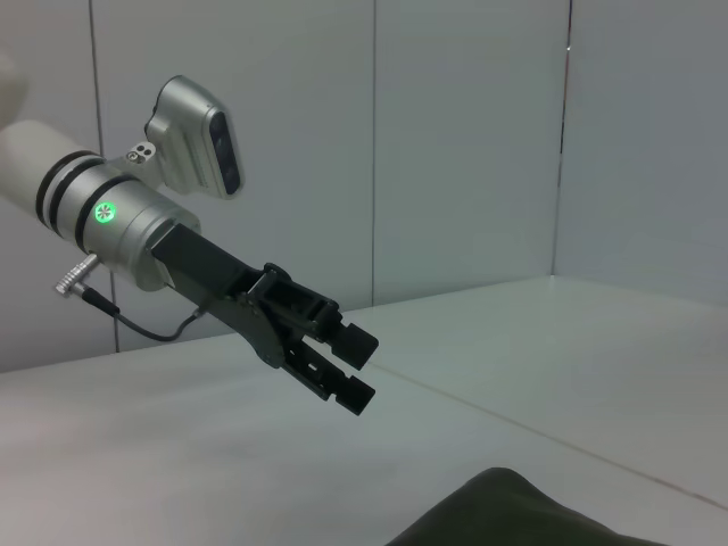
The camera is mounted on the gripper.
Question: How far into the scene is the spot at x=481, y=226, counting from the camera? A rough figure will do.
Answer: About 1.17 m from the camera.

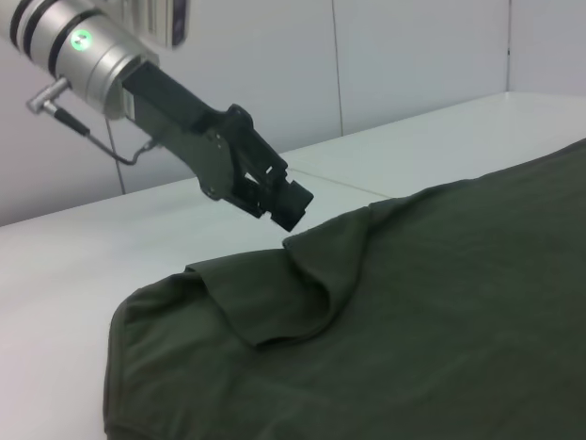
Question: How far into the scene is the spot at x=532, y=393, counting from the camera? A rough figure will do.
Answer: About 0.32 m from the camera.

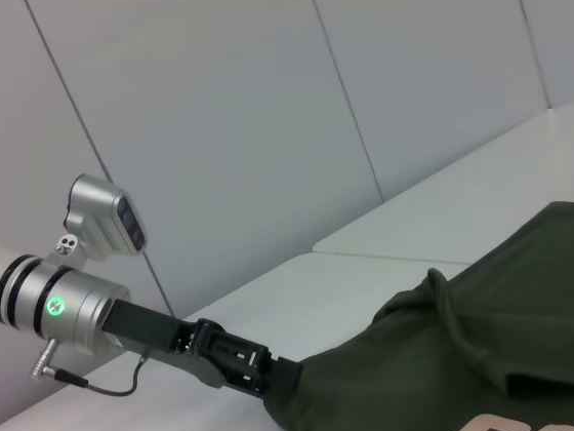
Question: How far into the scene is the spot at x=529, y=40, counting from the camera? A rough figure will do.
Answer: About 1.13 m from the camera.

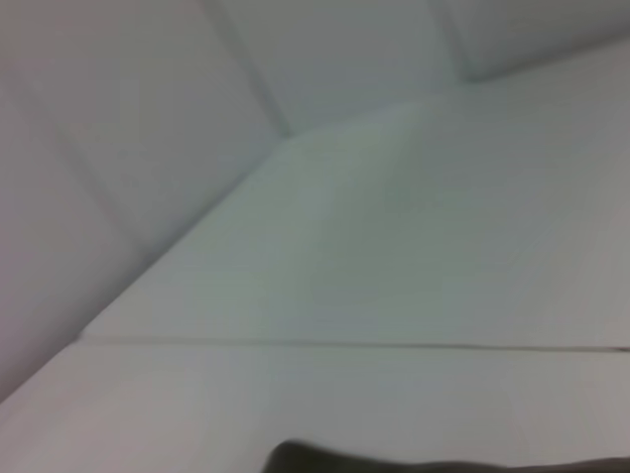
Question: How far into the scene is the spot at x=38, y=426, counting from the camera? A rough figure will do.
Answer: About 0.67 m from the camera.

